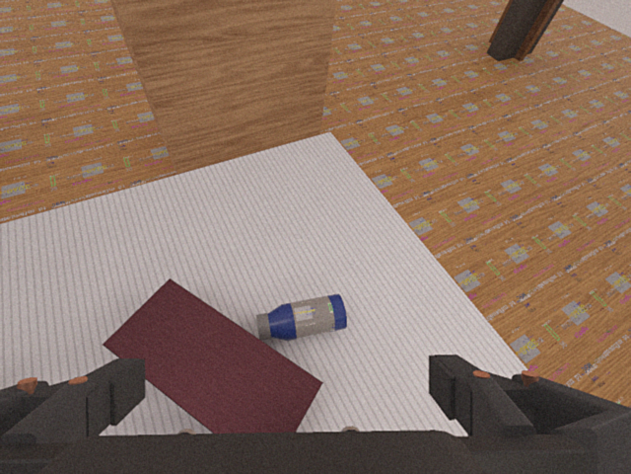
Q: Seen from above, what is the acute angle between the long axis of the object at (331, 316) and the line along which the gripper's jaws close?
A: 13°
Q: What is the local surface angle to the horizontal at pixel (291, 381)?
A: 0°
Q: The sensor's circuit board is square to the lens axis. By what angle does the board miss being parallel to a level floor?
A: 35°
